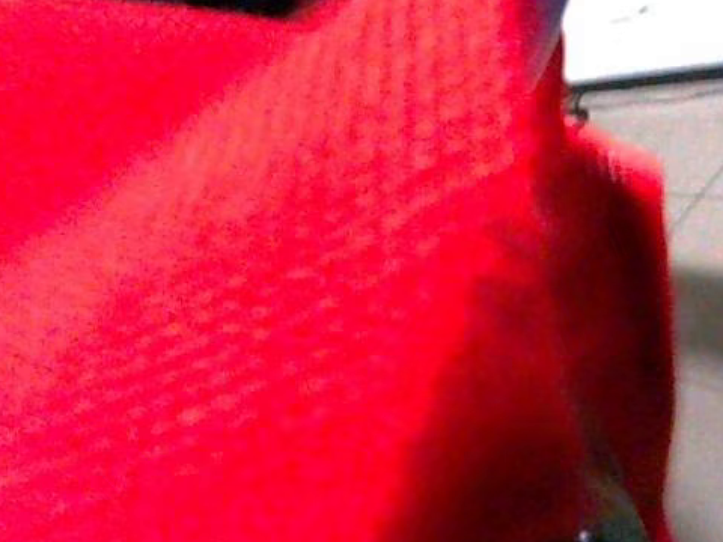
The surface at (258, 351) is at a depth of 67 millimetres.
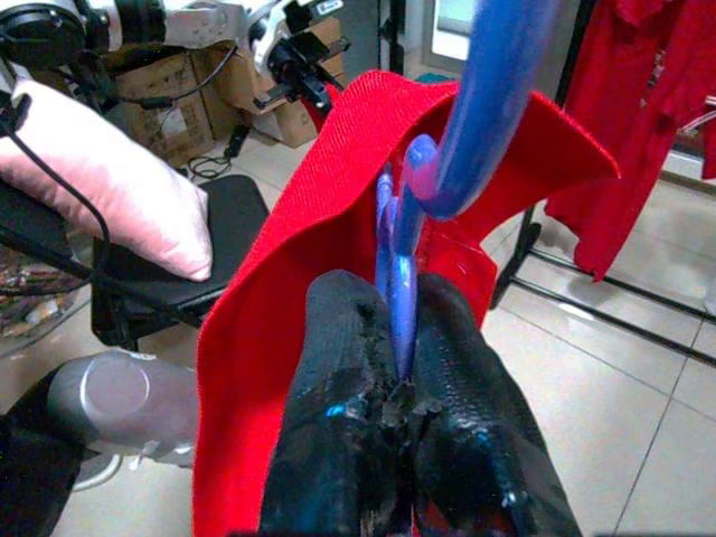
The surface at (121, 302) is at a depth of 834 millimetres.
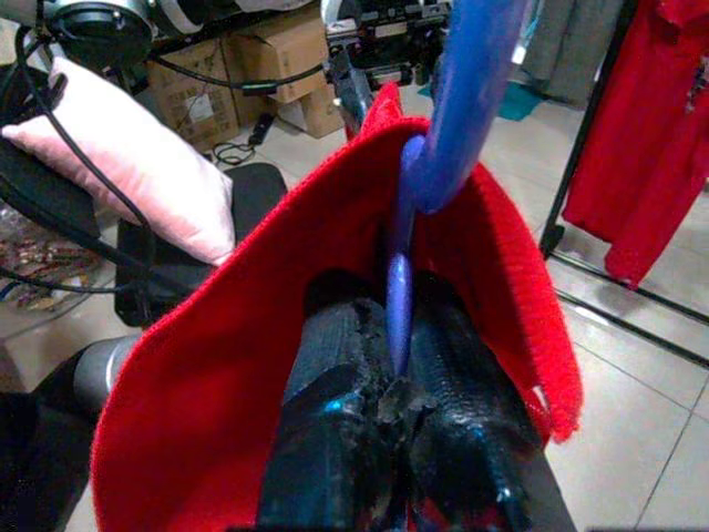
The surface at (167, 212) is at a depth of 802 millimetres.
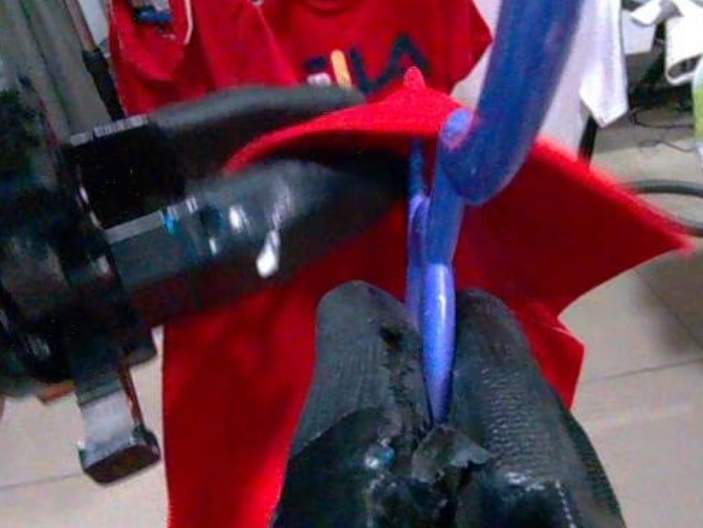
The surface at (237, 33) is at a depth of 801 millimetres.
